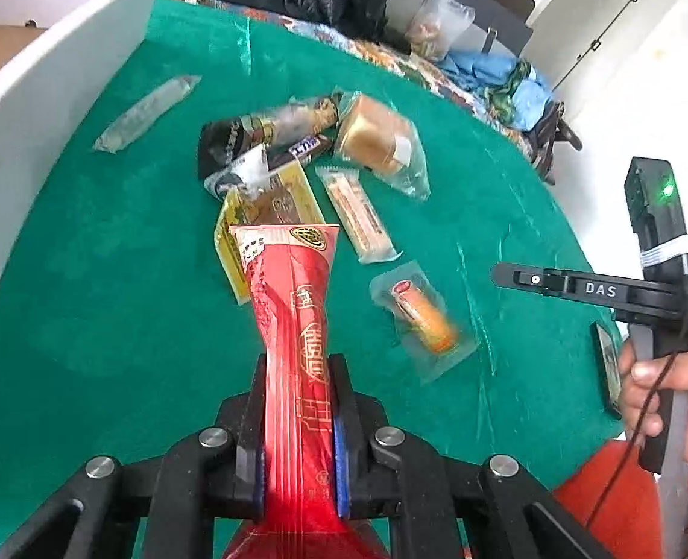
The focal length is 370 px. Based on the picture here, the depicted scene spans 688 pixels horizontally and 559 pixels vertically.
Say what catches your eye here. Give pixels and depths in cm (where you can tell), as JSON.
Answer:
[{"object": "long red snack packet", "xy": [295, 339], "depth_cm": 10.5}, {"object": "green cloth", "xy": [101, 290], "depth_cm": 18.1}, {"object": "clear slim packet", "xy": [146, 113]}]

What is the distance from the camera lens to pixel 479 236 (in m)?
0.44

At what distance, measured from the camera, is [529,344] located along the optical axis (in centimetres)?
38.0

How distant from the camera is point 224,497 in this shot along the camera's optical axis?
0.07 meters

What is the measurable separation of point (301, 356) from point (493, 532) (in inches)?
2.68

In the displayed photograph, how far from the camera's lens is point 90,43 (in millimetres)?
175

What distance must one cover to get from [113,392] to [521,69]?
1877mm

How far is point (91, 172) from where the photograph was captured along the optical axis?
21.3 centimetres

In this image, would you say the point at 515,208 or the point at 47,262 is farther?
the point at 515,208

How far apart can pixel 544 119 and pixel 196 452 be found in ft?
5.45

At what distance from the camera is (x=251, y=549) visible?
67 mm

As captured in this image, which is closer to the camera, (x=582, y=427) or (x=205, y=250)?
(x=205, y=250)

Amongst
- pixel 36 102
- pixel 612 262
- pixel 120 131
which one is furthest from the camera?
pixel 612 262

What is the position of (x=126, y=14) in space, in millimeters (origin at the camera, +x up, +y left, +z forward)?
(233, 182, 220)

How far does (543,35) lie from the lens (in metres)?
1.92

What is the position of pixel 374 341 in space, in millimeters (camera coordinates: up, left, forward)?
(-44, -23, 267)

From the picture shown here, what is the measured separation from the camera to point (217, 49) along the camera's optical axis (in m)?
0.39

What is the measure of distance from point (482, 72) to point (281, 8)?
3.115 feet
